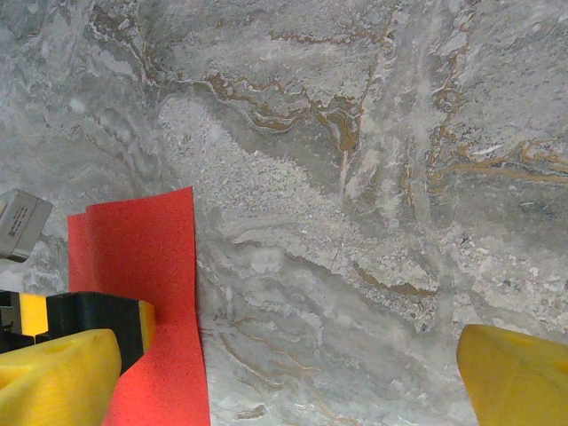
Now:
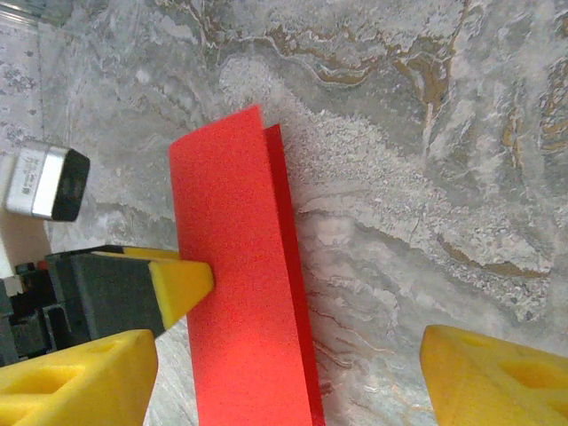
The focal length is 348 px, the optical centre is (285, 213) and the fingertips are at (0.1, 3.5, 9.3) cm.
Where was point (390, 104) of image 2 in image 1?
[313, 149]
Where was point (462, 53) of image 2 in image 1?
[369, 113]
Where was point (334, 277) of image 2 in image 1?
[266, 303]
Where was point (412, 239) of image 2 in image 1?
[333, 266]
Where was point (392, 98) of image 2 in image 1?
[315, 145]
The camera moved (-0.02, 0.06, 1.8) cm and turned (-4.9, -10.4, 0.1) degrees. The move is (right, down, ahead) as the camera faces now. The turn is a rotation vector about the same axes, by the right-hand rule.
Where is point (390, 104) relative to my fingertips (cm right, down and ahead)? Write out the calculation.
Same point in image 1: (313, 149)
Lens distortion: small
Corrected for the turn = (313, 149) rotated by (4.9, 10.4, -0.1) degrees = (379, 115)
Disparity in x = 379 - 390 = -11 px
Pixels from centre = 379 - 285 = 94 px
Depth = (focal length * move right - pixels from centre * move ahead) / disparity = (348 * (-0.02) - 94 * 1.8) / (-11) = (-6.96 - 169.2) / (-11) = -176.16 / (-11) = 16.0 cm
Right of the camera = (x - centre x) * depth / focal length = (390 - 285) * 16.0 / 348 = 4.8 cm
Down from the camera = (y - centre y) * depth / focal length = (104 - 213) * 16.0 / 348 = -5.0 cm
From the fingertips = (right, down, depth) - fingertips = (4.8, -5.0, 16.0) - (0.1, 3.5, 9.3) = (4.7, -8.5, 6.7) cm
Between the fingers? no
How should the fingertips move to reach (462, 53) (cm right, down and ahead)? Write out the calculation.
Same point in image 1: (369, 113)
Lens distortion: small, but the parallax is too slight for a reliable depth
Depth ≈ 13.8 cm
Right of the camera = (x - centre x) * depth / focal length = (462 - 285) * 13.8 / 348 = 7.0 cm
Down from the camera = (y - centre y) * depth / focal length = (53 - 213) * 13.8 / 348 = -6.3 cm
From the fingertips = (right, down, depth) - fingertips = (7.0, -6.3, 13.8) - (0.1, 3.5, 9.3) = (6.9, -9.8, 4.5) cm
Between the fingers? no
